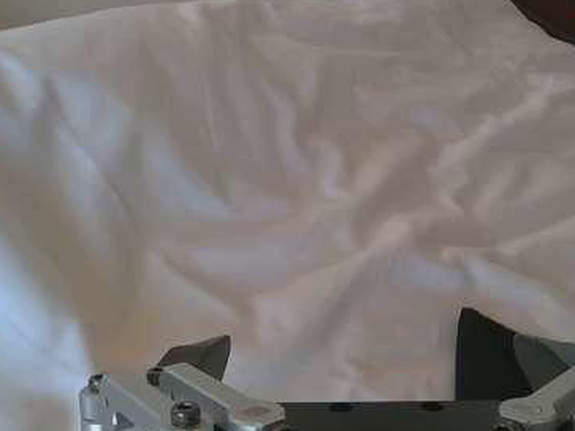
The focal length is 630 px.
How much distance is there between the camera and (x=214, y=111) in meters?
0.414

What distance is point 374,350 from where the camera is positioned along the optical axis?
335 millimetres

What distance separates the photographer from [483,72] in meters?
0.878

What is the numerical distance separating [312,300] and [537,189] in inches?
14.46

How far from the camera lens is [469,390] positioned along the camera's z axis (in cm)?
33.5

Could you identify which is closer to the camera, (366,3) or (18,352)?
(18,352)

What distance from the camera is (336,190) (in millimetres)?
438

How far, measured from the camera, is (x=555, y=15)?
2731 mm

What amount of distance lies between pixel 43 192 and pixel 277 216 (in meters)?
0.142

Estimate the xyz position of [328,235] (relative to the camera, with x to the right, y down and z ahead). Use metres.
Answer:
(0.026, 0.012, 0.394)

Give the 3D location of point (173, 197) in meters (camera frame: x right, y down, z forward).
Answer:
(-0.063, -0.010, 0.355)

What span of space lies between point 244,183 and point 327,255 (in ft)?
0.230

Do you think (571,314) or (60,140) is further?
(571,314)

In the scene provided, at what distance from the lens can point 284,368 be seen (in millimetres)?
302

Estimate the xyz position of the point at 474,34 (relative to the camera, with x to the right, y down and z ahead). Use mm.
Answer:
(332, -322, 1081)

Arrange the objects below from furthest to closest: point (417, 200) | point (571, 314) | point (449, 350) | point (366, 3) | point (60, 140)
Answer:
point (366, 3)
point (417, 200)
point (571, 314)
point (449, 350)
point (60, 140)

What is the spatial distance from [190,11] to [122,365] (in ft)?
1.013

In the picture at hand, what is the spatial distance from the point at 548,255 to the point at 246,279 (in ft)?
0.955

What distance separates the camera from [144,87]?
37.6 cm

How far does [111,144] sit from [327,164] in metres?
0.175

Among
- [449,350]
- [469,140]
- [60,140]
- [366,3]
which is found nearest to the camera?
[60,140]

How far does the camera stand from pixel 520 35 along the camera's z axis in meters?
1.244

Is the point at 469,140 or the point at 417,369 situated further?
the point at 469,140
